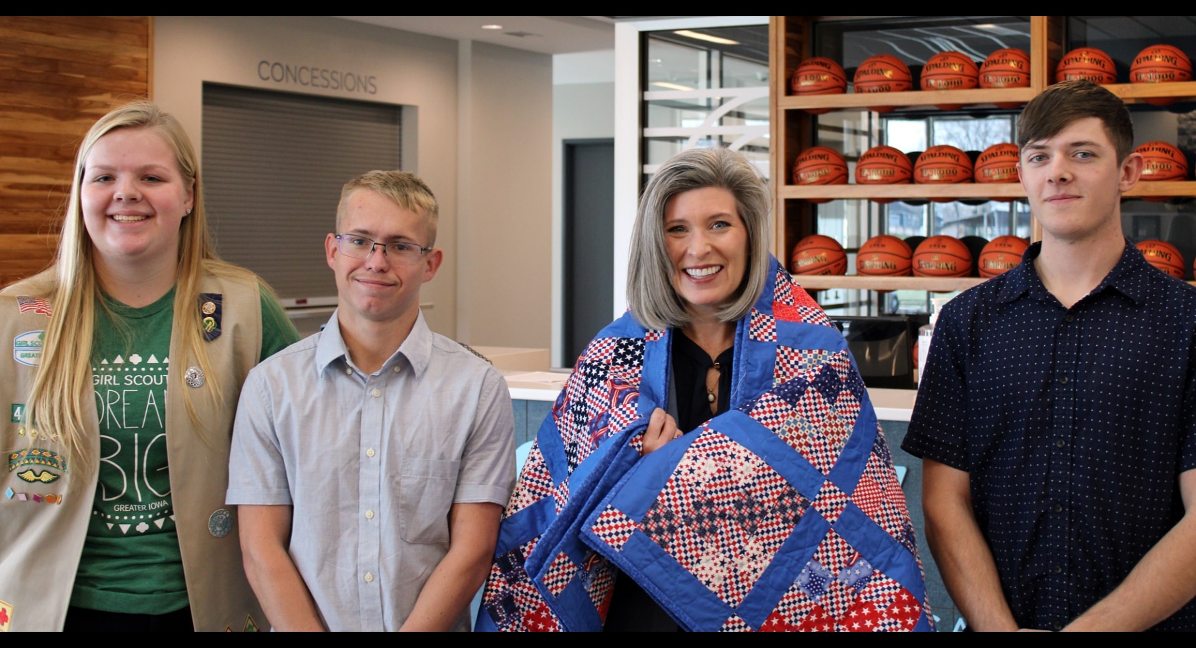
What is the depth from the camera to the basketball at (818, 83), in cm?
536.7
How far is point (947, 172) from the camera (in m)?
5.188
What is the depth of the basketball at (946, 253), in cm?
514.8
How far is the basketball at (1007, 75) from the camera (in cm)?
504.7
